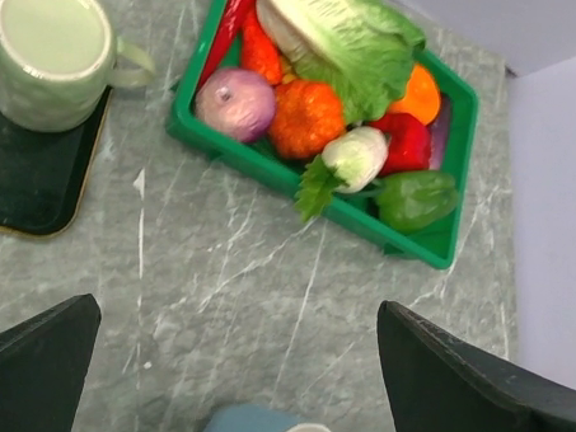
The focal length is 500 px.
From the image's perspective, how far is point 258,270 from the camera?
1.655 ft

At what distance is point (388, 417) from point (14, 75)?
519mm

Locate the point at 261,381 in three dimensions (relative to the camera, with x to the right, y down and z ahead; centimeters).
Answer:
(-2.7, 16.6, 48.8)

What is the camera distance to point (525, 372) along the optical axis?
0.092m

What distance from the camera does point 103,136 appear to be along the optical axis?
42.9 centimetres

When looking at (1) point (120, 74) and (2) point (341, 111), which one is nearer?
(1) point (120, 74)

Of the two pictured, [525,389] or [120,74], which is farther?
[120,74]

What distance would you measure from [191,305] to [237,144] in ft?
0.503

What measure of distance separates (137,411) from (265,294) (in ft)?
0.547

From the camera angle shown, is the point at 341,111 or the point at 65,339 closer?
the point at 65,339

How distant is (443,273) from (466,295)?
5.7cm

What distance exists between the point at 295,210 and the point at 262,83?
14.8 centimetres

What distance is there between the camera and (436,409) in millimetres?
100

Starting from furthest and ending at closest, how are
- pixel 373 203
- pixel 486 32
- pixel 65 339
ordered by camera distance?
1. pixel 486 32
2. pixel 373 203
3. pixel 65 339

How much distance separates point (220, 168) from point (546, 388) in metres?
0.430

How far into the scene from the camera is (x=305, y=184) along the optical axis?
44.3 centimetres

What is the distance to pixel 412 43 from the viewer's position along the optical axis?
49.7cm

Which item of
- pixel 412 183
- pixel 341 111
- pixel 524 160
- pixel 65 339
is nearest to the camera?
pixel 65 339

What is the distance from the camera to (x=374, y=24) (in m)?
0.483

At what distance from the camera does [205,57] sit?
0.429 metres

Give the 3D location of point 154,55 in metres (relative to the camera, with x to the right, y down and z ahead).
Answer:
(-0.125, -0.150, 0.469)

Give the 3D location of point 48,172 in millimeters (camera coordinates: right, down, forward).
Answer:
(-193, -35, 392)

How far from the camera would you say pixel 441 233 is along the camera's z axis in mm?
605
